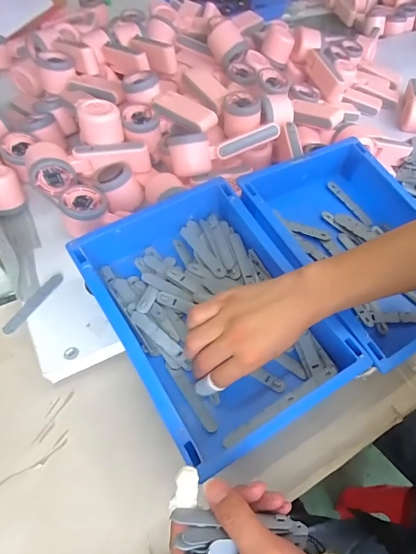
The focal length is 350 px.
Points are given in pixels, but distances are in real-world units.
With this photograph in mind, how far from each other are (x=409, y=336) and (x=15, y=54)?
0.986 metres

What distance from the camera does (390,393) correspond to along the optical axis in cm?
40.9

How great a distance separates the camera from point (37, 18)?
38.86 inches

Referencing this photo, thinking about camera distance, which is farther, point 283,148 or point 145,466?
point 283,148

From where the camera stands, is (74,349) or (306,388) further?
(74,349)

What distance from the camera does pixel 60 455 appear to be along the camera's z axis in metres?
0.403

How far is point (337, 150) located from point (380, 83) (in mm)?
401

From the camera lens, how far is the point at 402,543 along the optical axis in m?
0.436

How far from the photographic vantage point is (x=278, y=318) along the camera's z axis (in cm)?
33.8

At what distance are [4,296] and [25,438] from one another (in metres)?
0.200

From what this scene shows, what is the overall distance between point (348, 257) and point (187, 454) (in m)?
0.246

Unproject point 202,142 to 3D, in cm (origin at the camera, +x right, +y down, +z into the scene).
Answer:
(-0.1, -18.9, 54.7)

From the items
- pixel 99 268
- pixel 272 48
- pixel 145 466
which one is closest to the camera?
pixel 145 466

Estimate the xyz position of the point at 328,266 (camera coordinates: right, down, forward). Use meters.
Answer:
(0.124, -0.009, 0.347)

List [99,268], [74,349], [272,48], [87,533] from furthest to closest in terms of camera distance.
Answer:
[272,48] > [99,268] > [74,349] > [87,533]

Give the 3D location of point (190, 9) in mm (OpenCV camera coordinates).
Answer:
(-26, -569, 857)

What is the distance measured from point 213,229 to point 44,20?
0.833 m

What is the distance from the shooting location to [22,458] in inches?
15.72

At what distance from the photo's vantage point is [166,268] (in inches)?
18.34

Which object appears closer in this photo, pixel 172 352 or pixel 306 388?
pixel 306 388

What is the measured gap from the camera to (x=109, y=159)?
57.5cm

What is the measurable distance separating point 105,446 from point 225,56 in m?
0.674

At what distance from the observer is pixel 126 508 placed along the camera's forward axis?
36.7cm
